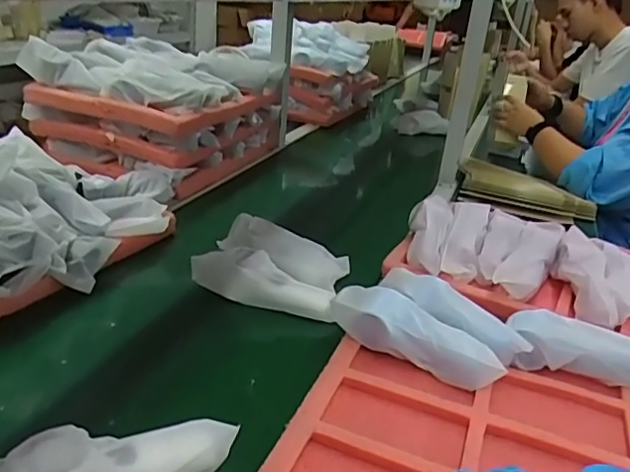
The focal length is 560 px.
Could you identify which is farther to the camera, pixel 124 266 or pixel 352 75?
pixel 352 75

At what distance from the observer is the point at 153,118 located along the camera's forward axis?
974mm

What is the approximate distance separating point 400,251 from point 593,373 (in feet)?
1.100

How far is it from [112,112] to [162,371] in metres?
0.498

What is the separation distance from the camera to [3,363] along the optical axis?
2.299ft

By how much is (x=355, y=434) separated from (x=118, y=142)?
29.14 inches

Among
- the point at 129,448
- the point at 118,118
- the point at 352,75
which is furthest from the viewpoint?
the point at 352,75

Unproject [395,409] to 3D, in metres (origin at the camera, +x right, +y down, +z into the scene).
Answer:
(0.085, 0.182, 0.585)

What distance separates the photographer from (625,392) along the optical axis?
2.018ft

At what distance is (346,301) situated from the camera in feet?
2.147

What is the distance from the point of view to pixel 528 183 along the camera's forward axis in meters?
1.276

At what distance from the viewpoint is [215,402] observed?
0.745m

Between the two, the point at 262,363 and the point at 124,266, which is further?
the point at 124,266

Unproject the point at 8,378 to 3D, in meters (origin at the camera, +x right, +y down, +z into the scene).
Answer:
(-0.382, 0.178, 0.713)

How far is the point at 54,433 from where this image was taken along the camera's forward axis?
460 millimetres

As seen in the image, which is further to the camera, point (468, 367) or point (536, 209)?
point (536, 209)

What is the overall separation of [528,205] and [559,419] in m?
0.732

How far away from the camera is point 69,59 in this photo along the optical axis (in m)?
1.063

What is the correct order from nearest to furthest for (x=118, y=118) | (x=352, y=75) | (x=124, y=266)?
1. (x=124, y=266)
2. (x=118, y=118)
3. (x=352, y=75)

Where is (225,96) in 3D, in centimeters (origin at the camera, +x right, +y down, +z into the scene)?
(-17.3, -27.2, 109.8)

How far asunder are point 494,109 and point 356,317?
1100 millimetres

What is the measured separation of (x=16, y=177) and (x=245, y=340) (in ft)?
1.184

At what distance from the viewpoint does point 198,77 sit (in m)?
1.095
